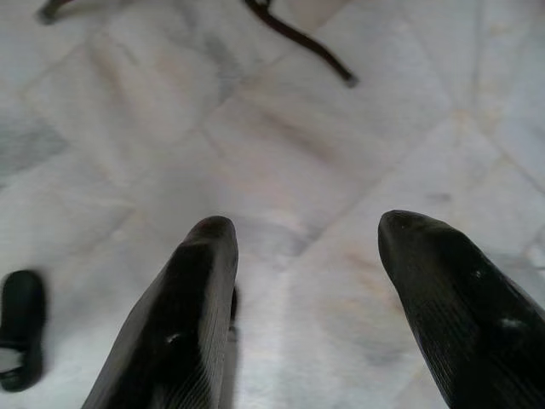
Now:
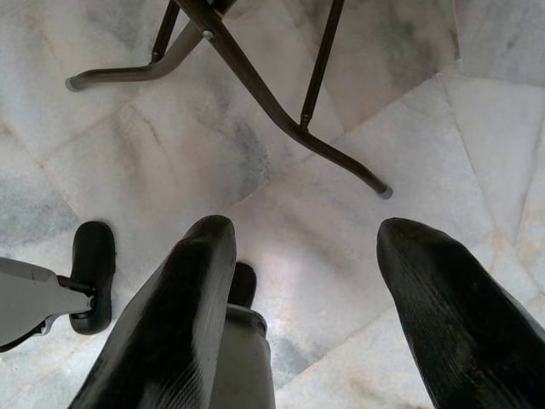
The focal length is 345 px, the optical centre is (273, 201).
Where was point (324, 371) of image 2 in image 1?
[323, 251]
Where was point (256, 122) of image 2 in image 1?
[224, 34]
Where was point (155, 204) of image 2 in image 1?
[139, 119]
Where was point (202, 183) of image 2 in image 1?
[181, 95]
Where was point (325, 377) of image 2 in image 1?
[325, 257]
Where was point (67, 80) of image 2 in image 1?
[35, 15]
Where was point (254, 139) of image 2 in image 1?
[224, 50]
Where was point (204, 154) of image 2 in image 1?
[180, 69]
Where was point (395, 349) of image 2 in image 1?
hidden
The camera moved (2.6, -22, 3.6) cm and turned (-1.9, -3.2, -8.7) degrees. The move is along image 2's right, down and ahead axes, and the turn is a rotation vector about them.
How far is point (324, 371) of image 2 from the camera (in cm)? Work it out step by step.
Match in image 1: (323, 251)
Lens distortion: small
With the camera's turn undone = (323, 251) rotated by (1.9, 3.2, 8.7) degrees = (335, 248)
Disparity in y = 248 - 371 = -123 px
Pixels from centre = 248 - 201 = 47 px
Depth = (focal length * move down - pixels from centre * move ahead) / disparity = (345 * (-22) - 47 * 3.6) / (-123) = (-7590 - 169.2) / (-123) = -7759.2 / (-123) = 63.1 cm
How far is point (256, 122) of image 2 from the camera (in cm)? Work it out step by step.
Match in image 1: (224, 34)
Lens distortion: small
With the camera's turn undone = (224, 34) rotated by (1.9, 3.2, 8.7) degrees = (270, 16)
Disparity in y = 16 - 122 = -106 px
Pixels from centre = 16 - 201 = -185 px
Depth = (focal length * move down - pixels from centre * move ahead) / disparity = (345 * (-22) - (-185) * 3.6) / (-106) = (-7590 - (-666)) / (-106) = -6924 / (-106) = 65.3 cm
